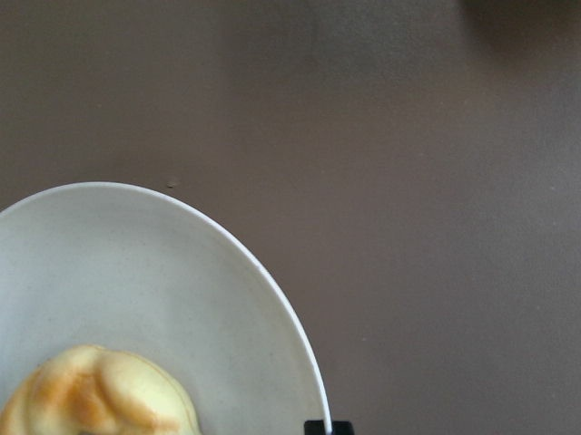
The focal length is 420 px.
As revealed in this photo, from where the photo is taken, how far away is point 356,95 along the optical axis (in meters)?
0.211

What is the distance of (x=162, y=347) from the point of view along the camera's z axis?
205 millimetres

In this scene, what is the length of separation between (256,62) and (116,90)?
82 millimetres

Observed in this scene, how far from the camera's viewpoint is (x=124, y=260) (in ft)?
0.676

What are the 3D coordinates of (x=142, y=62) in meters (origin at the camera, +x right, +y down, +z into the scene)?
(-0.083, -0.086, 0.234)

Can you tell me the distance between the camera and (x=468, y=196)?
19.8cm

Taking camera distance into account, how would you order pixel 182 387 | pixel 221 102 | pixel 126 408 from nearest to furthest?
pixel 126 408 → pixel 182 387 → pixel 221 102

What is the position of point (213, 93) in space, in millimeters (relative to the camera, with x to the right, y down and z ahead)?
(-42, -66, 225)

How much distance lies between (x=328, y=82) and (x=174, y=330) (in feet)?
0.477

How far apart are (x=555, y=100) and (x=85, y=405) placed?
0.823ft

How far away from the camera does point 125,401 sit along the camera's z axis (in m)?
0.180

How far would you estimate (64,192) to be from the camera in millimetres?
195

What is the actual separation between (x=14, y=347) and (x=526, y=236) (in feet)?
0.833

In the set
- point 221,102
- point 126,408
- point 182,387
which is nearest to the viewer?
point 126,408

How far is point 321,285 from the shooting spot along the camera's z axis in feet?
0.681

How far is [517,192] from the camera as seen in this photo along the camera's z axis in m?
0.194

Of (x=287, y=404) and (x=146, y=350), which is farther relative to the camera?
(x=146, y=350)

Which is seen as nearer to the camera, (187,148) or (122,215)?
(122,215)

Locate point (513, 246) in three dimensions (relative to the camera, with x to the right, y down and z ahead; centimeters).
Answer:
(10.2, 1.4, 19.3)

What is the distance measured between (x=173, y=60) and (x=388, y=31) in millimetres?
116

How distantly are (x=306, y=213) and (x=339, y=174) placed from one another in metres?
0.025

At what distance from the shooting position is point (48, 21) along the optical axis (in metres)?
0.247

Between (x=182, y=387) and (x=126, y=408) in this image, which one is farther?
(x=182, y=387)
